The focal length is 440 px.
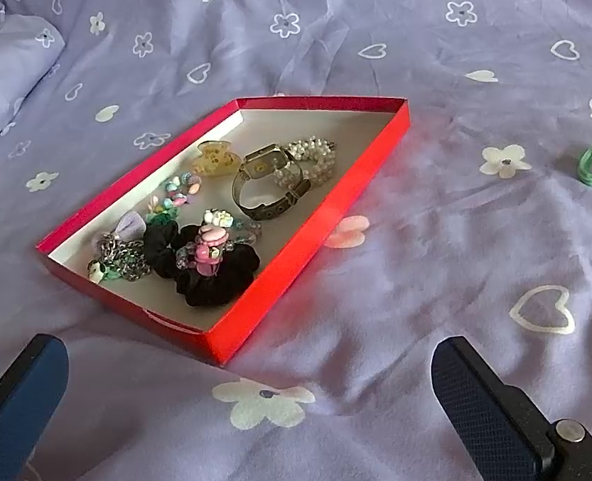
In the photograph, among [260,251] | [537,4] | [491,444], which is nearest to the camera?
[491,444]

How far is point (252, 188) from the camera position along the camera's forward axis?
366 millimetres

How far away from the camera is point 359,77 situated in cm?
46.7

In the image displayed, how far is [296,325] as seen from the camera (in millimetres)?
233

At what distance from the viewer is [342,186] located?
11.51 inches

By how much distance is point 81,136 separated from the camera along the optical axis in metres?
0.525

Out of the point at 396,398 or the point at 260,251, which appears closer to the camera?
the point at 396,398

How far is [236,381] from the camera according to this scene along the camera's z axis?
0.186 metres

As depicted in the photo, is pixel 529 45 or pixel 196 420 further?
pixel 529 45

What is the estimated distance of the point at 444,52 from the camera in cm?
46.1

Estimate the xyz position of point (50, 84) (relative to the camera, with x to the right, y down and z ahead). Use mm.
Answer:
(-444, -282, 671)

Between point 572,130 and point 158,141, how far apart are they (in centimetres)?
42.5

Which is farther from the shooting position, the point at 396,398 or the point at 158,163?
the point at 158,163

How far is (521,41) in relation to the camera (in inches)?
17.63

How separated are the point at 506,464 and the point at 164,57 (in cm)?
66.6

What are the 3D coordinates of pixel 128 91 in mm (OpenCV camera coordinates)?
(-244, -220, 587)

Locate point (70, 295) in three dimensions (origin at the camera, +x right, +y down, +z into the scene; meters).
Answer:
(-0.169, 0.044, 0.299)

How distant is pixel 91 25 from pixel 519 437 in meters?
0.832

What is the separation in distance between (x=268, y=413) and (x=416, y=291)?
11.2 cm

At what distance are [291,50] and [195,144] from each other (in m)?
0.209

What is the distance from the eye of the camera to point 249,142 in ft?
1.445

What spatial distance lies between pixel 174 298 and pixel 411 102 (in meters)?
0.290

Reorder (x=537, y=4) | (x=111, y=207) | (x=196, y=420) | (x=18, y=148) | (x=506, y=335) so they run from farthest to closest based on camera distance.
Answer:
1. (x=18, y=148)
2. (x=537, y=4)
3. (x=111, y=207)
4. (x=506, y=335)
5. (x=196, y=420)
